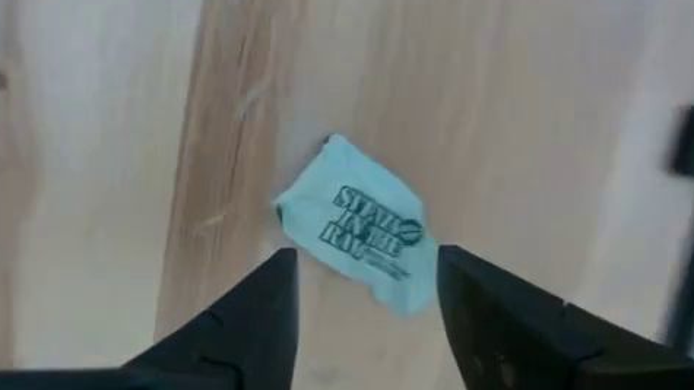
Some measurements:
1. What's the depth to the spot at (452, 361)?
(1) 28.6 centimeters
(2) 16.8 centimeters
2
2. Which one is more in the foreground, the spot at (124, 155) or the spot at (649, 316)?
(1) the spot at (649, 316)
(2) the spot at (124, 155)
2
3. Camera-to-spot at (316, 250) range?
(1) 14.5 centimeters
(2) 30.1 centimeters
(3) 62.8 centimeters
1
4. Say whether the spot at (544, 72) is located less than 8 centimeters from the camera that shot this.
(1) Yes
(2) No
2
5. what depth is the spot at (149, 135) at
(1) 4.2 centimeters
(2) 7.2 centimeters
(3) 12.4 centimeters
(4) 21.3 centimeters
3
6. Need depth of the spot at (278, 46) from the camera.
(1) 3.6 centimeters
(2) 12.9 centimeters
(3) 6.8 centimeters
2
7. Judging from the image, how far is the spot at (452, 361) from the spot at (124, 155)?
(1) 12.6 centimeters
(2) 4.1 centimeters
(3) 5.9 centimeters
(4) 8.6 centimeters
1
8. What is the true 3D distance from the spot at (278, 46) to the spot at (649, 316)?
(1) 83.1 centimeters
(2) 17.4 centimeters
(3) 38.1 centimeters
2
